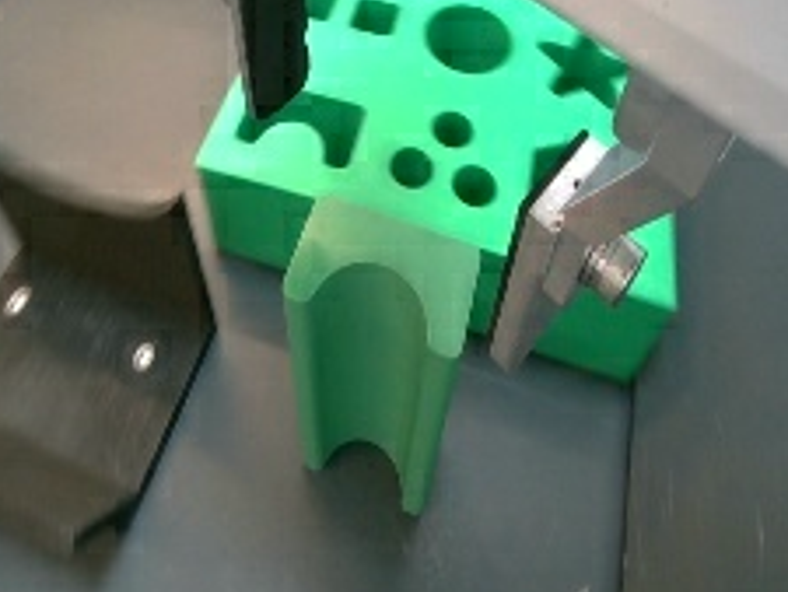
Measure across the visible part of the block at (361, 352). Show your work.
Real size ≈ 5.6 cm
Edges: (290, 336), (453, 374)
Apparent size = sqrt((453 - 290)^2 + (374 - 336)^2) = 167 px
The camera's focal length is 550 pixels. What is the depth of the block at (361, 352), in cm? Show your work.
Distance = focal length * real size / apparent size = 550 * 5.6 / 167 = 18.4 cm
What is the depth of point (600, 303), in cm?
24.6
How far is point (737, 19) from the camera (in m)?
0.061
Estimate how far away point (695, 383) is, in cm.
24.3
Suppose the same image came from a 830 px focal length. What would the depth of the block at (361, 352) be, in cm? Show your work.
Distance = focal length * real size / apparent size = 830 * 5.6 / 167 = 27.8 cm
